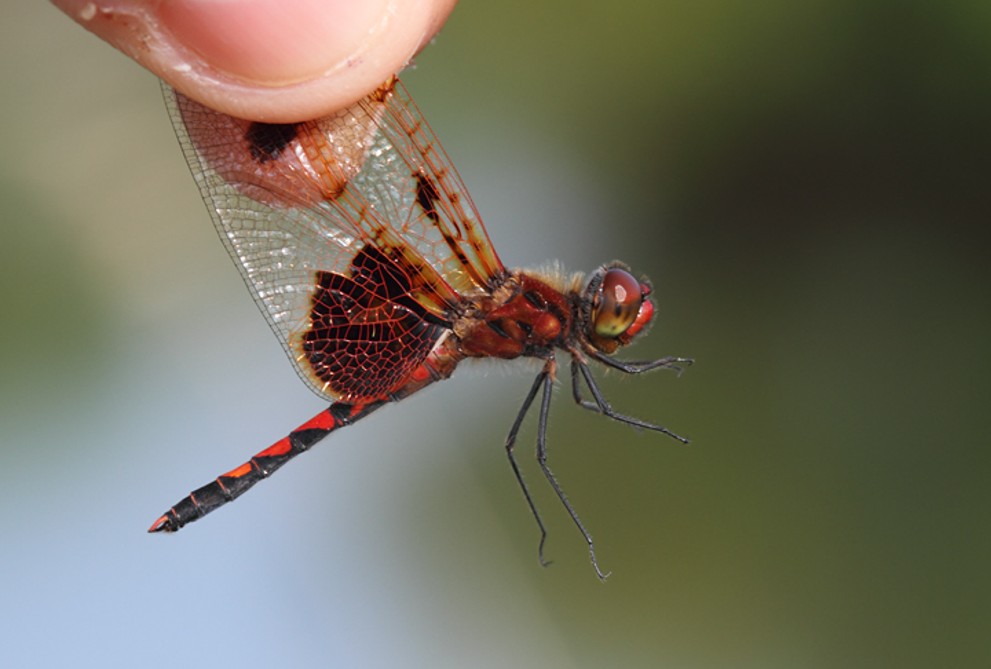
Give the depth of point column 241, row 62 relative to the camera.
4.3 centimetres

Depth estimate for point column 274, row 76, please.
4.4 centimetres

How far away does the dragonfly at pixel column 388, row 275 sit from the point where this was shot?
4.9 centimetres

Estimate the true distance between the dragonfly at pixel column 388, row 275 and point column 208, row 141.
1.2 centimetres

